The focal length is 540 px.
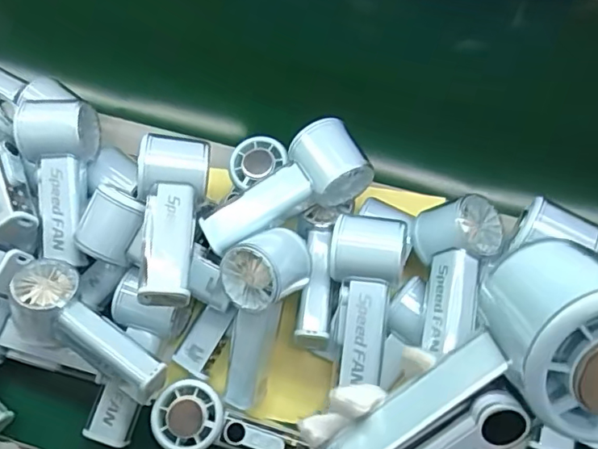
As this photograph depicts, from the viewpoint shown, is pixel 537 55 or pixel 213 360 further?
pixel 537 55

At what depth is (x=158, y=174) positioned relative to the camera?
1.507 ft

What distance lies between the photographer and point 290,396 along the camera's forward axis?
0.49m

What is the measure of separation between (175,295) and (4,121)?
256 millimetres

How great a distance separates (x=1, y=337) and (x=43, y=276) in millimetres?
77

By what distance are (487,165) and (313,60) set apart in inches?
12.30

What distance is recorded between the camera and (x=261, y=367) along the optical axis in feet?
1.55

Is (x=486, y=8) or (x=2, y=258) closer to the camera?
(x=2, y=258)

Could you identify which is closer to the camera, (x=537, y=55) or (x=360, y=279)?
(x=360, y=279)

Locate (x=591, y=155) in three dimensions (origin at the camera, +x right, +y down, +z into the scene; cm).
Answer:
(40.5, -9.6, 73.2)

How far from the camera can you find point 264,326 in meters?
0.47

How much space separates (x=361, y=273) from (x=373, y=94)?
1.451ft

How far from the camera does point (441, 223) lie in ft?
1.48

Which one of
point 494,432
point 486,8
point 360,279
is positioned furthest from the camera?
point 486,8

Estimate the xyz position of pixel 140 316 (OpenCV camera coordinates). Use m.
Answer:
(-0.143, 0.083, 0.488)

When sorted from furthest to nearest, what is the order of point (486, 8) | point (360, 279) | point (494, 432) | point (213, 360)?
point (486, 8), point (213, 360), point (360, 279), point (494, 432)

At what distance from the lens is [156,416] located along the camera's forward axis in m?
0.44

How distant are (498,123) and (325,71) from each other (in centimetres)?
26.3

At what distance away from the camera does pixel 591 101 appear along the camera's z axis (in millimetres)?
668

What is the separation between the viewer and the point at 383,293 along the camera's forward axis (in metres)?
0.44

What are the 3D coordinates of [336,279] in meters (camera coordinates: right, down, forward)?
(0.032, 0.046, 0.454)

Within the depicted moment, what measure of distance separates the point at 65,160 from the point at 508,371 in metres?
0.43

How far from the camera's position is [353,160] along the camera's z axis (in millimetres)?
446
